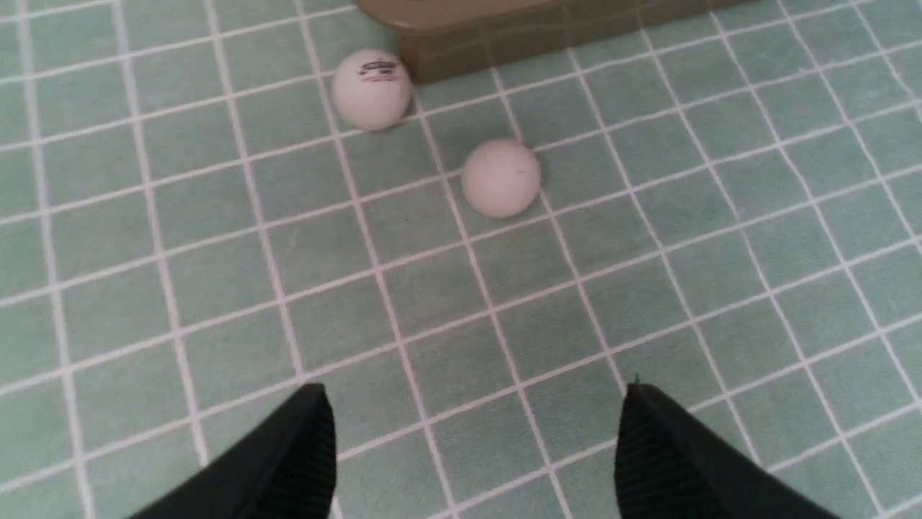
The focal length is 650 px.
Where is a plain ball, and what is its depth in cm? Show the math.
Pixel: (500, 171)
Edge pixels: (461, 178), (540, 178)
Apparent size = 540 − 461 = 79 px
True size ≈ 4.0 cm
Distance = focal length × true size ÷ apparent size = 650 × 4.0 ÷ 79 = 32.9 cm
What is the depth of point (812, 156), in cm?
37.7
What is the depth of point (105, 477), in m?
0.279
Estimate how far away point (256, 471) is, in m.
0.085
